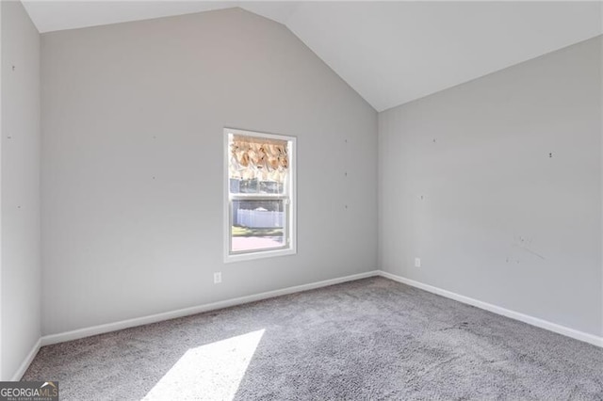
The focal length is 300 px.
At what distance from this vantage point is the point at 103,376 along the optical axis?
6.66 ft

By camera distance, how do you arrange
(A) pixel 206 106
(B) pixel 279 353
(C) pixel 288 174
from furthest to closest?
(C) pixel 288 174, (A) pixel 206 106, (B) pixel 279 353

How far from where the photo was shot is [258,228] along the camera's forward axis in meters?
3.67

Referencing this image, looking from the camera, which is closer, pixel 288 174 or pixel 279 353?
pixel 279 353

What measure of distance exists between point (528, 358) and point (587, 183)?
154 cm

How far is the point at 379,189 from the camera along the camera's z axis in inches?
180

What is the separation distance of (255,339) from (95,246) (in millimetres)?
1642

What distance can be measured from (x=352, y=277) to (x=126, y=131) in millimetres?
3342

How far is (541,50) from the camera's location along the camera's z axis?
271cm

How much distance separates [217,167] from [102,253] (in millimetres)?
1338

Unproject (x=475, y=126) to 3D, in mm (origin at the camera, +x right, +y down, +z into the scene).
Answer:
(1940, -825, 3320)

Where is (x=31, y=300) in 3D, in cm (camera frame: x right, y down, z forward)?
(-202, 75, 223)

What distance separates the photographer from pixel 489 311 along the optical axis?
10.4 feet

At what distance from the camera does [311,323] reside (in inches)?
114

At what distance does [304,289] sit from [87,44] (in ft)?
11.2

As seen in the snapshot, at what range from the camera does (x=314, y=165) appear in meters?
3.97

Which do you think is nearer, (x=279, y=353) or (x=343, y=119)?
(x=279, y=353)

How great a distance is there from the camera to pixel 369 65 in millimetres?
3752

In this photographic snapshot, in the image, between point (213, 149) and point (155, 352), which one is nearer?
point (155, 352)

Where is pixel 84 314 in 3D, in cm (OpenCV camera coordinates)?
(-190, 100, 261)

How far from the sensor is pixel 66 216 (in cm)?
253

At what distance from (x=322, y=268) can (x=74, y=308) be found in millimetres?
2702

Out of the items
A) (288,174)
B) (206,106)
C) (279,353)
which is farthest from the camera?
(288,174)
